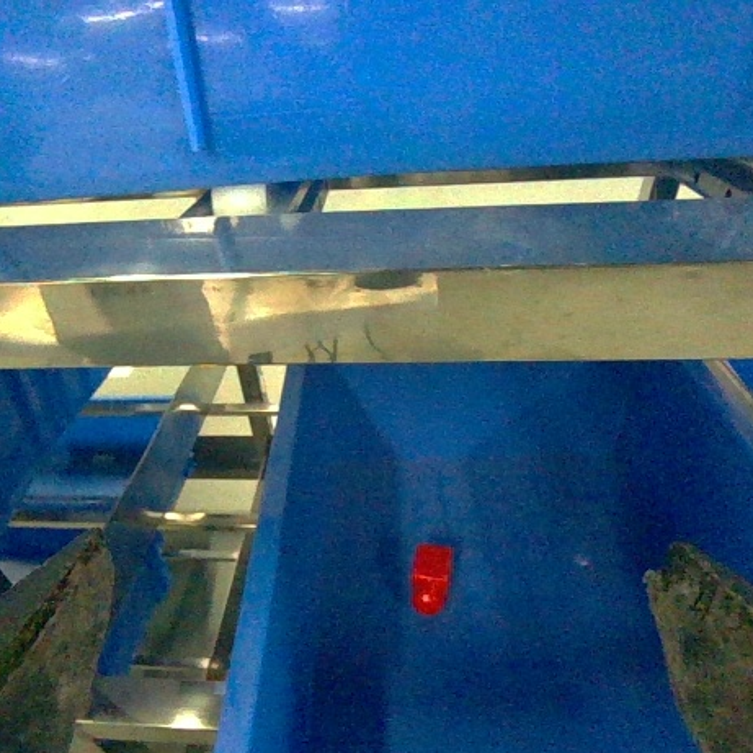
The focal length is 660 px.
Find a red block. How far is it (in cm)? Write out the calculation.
Location: (430, 575)
Edges: (427, 615), (434, 544)
Span in the image = √((434 - 427)² + (615 - 544)²) = 71 px
True span ≈ 6.2 cm
Depth = focal length · true span / span in the image = 660 · 6.2 / 71 = 57.6 cm
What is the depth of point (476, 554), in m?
0.622
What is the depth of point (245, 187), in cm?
23.7
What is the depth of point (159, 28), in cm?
20.3
